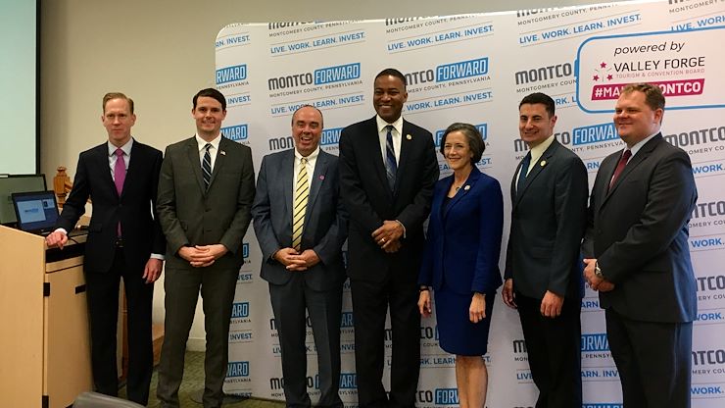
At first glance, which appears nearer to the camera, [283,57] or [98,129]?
[283,57]

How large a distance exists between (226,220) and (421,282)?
117 cm

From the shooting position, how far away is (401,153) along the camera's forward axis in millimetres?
2889

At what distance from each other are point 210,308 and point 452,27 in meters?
2.23

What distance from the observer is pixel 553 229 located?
252cm

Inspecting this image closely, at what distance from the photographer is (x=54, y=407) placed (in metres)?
2.81

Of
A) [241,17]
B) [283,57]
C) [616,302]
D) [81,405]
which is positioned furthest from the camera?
[241,17]

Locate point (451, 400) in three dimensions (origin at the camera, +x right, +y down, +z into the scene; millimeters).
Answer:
(549, 1215, 3227)

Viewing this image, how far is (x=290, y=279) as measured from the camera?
2.97m

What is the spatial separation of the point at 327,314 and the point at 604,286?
1.47 m

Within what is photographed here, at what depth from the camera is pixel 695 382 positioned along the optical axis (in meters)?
2.92

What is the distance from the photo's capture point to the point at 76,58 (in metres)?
4.54

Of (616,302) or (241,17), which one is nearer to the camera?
(616,302)

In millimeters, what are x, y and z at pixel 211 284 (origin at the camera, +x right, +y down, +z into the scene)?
(-888, 474, 3061)

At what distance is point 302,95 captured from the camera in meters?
3.46

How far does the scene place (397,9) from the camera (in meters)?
4.05

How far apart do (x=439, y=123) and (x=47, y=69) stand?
3577mm

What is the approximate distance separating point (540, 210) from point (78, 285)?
8.36 ft

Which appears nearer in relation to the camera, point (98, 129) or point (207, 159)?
point (207, 159)

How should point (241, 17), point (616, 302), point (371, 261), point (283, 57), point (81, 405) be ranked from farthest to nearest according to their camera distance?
point (241, 17) → point (283, 57) → point (371, 261) → point (616, 302) → point (81, 405)

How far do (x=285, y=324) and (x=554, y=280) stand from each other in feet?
4.90

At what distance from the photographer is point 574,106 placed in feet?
9.91

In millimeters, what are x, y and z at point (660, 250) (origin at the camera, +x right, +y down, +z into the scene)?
(1220, 190, 2133)
